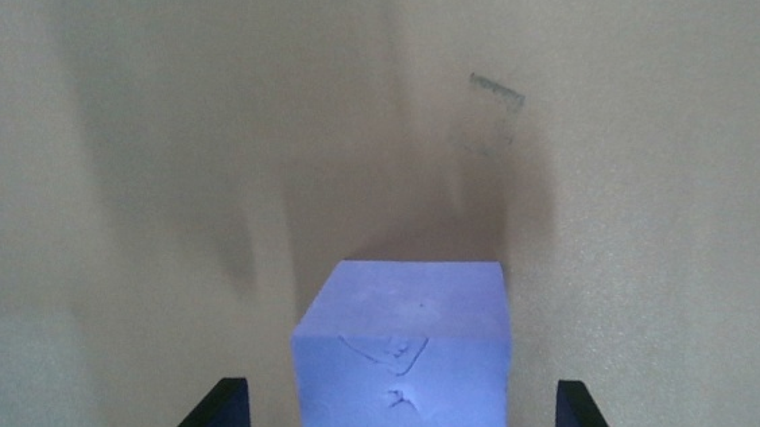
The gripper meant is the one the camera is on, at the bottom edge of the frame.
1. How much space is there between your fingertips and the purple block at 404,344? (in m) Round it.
0.04m
